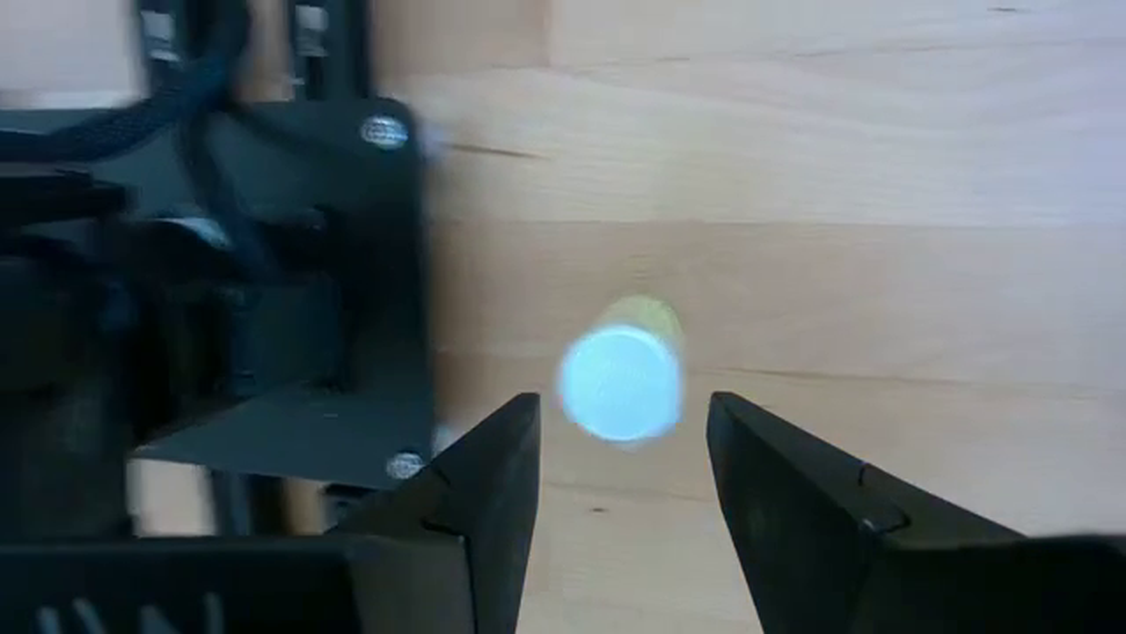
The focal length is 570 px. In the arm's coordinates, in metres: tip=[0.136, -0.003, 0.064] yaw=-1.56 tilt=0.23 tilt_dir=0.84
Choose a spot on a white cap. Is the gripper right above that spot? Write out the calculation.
White cap: pixel (620, 368)
Spot straight below the gripper: (628, 389)
Gap right in the image ≈ -0.002 m
Gap up in the image ≈ 0.005 m
Image right, in the arm's axes = (cos(yaw), sin(yaw)) = (cos(-1.56), sin(-1.56)) = (0.011, -1.000)
Image up, in the arm's axes = (-sin(yaw), cos(yaw)) = (1.000, 0.011)
Move = gap right × image right + gap up × image up = -0.002 × (0.011, -1.000) + 0.005 × (1.000, 0.011) = (0.005, 0.002) m
Target = tip + move = (0.136, -0.003) + (0.005, 0.002) = (0.141, -0.001) m
Distance to move = √(0.005² + 0.002²) = 0.005 m
Lined up (within 0.02 m)? 0.005 < 0.02, so yes
